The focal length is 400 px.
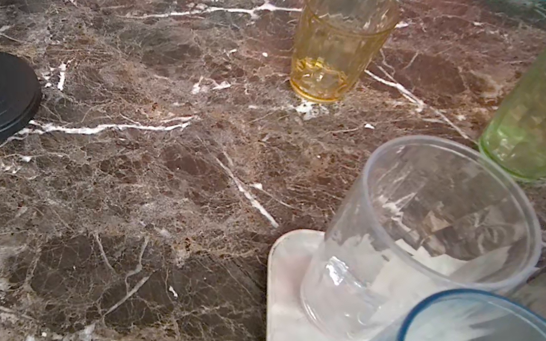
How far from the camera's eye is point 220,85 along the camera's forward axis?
0.454 m

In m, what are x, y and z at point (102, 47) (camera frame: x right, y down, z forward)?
(-0.196, -0.135, 0.444)

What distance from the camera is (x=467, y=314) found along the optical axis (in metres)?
0.219

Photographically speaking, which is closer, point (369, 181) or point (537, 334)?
point (537, 334)

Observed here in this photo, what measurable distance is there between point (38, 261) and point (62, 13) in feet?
1.022

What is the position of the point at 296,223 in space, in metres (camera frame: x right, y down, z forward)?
(0.016, 0.044, 0.380)

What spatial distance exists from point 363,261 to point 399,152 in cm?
6.0

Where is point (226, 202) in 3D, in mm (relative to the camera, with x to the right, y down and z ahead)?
(-44, 27, 374)

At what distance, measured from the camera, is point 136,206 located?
34.5 centimetres

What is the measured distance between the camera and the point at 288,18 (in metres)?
0.542

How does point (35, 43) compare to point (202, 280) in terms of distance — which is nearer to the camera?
point (202, 280)

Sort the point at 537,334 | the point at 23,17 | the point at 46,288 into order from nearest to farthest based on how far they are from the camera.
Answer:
the point at 537,334 < the point at 46,288 < the point at 23,17

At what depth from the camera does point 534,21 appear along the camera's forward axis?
2.078 feet

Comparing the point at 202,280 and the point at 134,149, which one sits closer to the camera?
the point at 202,280

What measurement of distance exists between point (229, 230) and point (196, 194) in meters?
0.044

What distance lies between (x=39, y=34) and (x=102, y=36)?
7.6cm

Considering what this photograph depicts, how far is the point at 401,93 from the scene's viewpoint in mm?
509

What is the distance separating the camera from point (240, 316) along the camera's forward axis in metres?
0.320

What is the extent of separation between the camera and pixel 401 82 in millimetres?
519

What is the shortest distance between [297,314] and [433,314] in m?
0.136

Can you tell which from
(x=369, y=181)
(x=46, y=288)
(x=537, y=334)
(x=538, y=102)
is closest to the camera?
(x=537, y=334)

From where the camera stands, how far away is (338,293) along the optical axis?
281 millimetres

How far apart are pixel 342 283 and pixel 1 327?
24.4 centimetres
